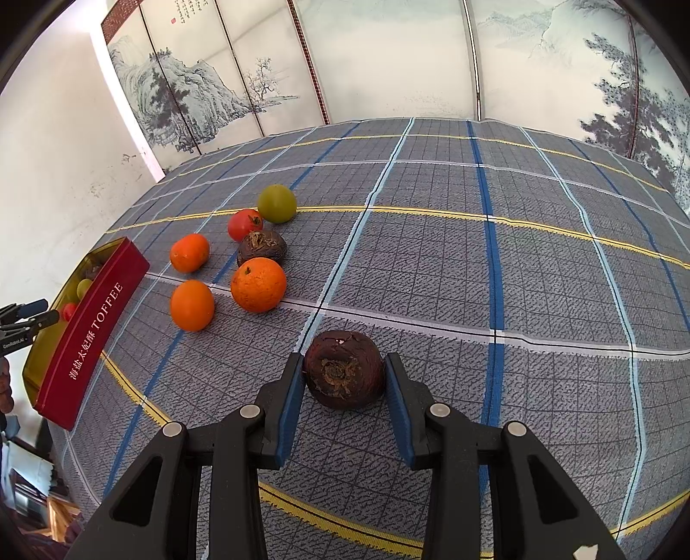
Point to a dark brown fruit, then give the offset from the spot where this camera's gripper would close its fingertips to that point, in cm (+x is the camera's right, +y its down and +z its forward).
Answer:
[345,374], offset (-0.1, -0.3, -2.6)

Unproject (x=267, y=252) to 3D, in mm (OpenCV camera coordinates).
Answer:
(-55, -29, 185)

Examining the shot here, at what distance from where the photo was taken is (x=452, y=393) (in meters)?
0.113

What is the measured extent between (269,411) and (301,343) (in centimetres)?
7.5

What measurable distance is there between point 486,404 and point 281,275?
0.139 meters

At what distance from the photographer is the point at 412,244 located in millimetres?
184

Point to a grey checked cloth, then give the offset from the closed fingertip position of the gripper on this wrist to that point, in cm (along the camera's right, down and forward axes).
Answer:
[517, 267], offset (11.4, -5.3, 2.0)

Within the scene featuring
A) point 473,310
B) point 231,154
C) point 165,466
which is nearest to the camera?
point 165,466

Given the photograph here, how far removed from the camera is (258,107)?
94.2 centimetres

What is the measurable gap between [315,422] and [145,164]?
2.158 meters

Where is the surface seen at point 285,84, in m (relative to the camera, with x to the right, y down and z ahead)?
(-0.216, -0.776, 0.744)

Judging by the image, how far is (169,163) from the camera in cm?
137.7

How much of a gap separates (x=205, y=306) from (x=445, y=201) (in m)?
0.210

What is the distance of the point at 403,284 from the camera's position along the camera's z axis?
0.162m

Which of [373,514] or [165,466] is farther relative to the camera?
[373,514]

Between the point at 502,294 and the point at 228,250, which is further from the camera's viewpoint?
the point at 228,250

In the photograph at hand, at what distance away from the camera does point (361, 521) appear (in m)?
0.082

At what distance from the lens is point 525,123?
0.502 m

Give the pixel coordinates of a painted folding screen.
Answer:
(388, 64)

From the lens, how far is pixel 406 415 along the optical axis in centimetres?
7.4
